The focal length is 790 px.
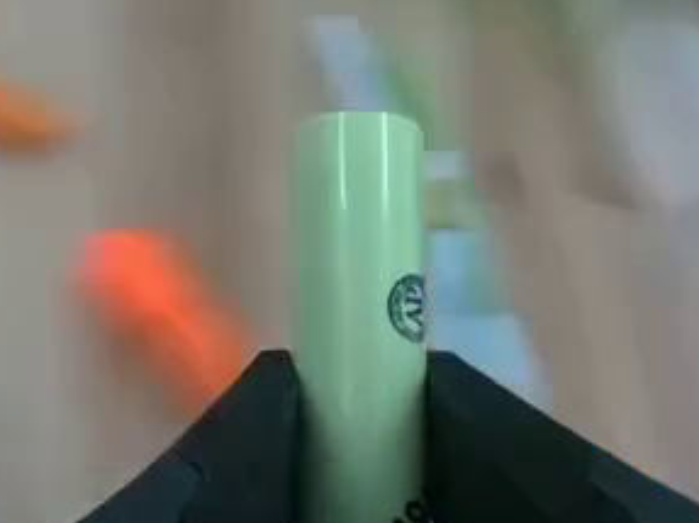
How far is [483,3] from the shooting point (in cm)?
33.7

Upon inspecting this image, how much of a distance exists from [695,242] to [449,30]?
0.419 ft

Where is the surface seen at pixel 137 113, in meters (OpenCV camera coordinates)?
(-0.065, -0.045, 0.235)

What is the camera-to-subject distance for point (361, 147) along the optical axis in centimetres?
9.9

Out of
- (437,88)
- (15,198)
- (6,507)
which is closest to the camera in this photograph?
(6,507)

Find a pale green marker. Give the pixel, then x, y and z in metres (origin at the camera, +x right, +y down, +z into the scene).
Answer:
(351, 263), at (0.000, 0.000, 0.096)

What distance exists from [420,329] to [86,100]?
0.549 ft

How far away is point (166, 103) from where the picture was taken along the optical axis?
0.242m

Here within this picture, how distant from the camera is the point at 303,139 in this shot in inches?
4.03

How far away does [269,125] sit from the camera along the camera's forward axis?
255 millimetres

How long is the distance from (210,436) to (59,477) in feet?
0.389

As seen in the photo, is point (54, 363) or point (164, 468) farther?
point (54, 363)

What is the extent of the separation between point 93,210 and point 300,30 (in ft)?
0.365

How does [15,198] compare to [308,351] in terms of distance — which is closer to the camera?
[308,351]

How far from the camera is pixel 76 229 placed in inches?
8.21

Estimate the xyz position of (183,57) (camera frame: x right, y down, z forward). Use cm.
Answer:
(-5.5, -6.7, 25.3)

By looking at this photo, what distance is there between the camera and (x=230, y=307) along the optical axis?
0.716 feet

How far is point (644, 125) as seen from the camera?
34.5 cm
